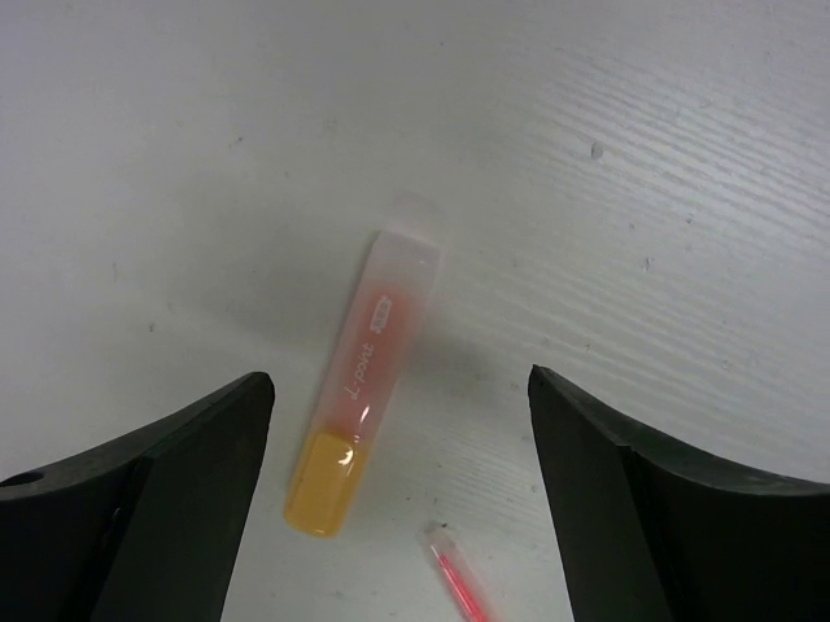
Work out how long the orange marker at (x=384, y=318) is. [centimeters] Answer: Best guess, 11.6 cm.
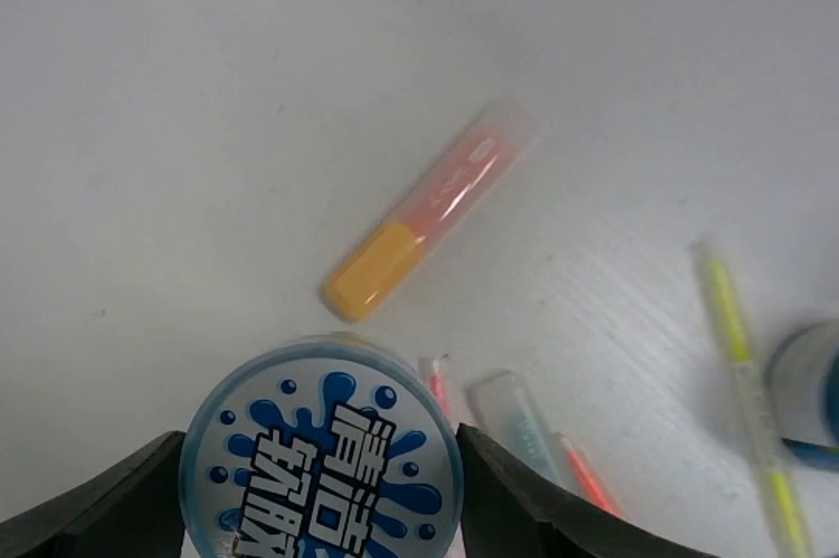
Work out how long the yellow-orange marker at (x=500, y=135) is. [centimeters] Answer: Best guess, 11.8 cm.
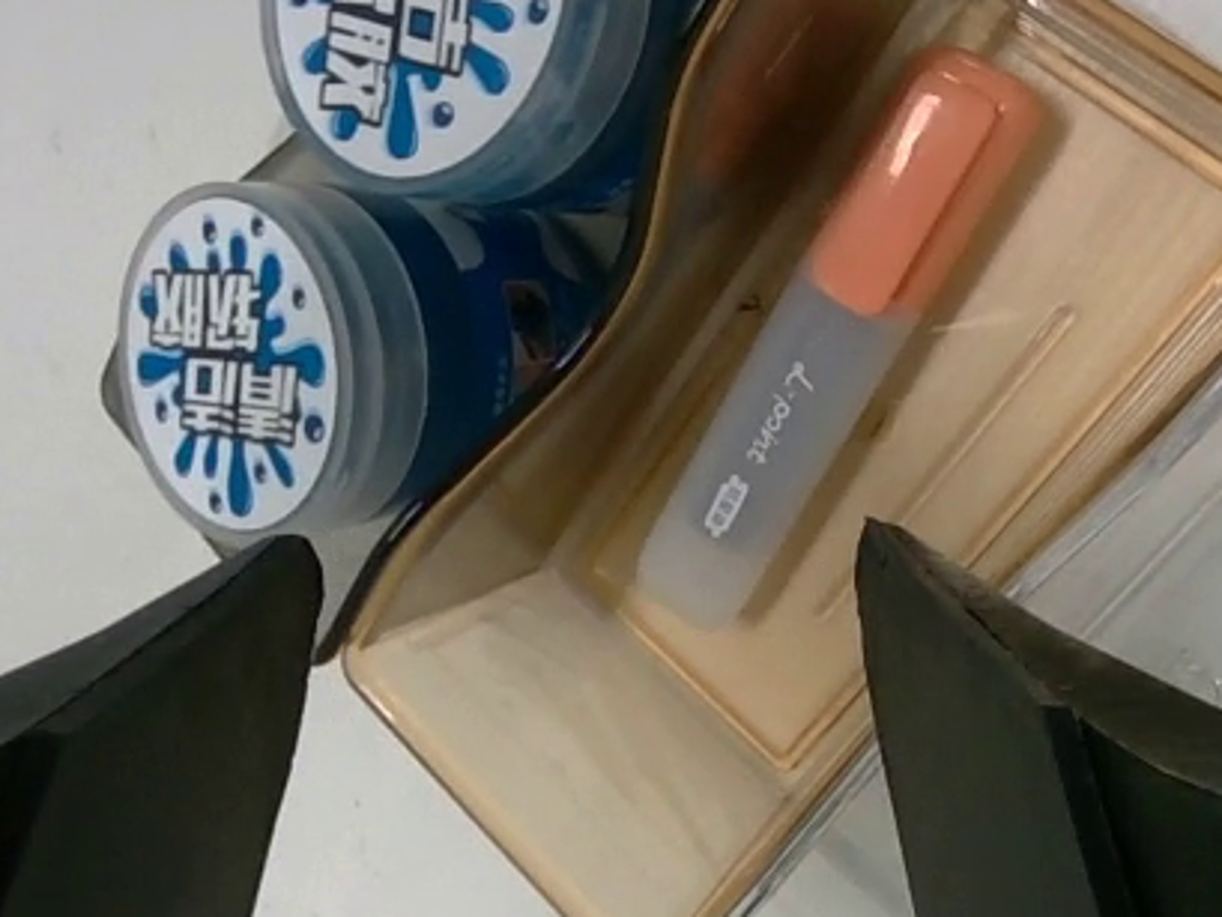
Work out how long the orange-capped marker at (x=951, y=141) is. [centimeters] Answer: Best guess, 11.5 cm.
